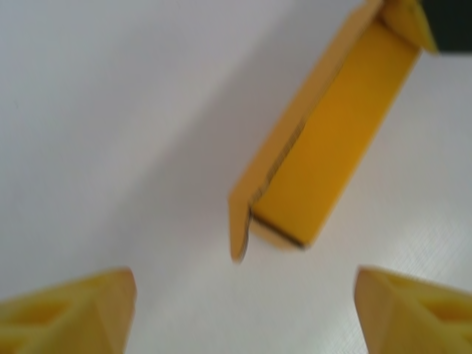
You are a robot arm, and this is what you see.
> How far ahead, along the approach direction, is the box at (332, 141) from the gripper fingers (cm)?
Roughly 8.0 centimetres
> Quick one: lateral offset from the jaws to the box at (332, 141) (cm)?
5.0 centimetres right
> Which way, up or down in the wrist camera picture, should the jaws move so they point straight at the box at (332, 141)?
Up
